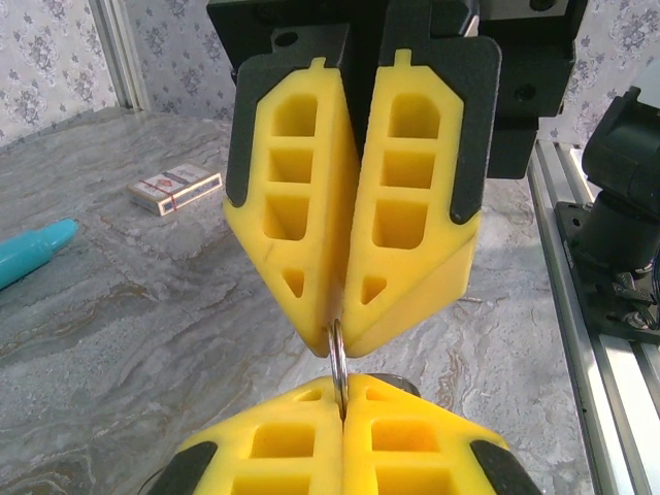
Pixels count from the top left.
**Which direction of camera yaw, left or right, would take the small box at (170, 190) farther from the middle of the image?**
Right

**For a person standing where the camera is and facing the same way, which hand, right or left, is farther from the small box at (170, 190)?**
Right

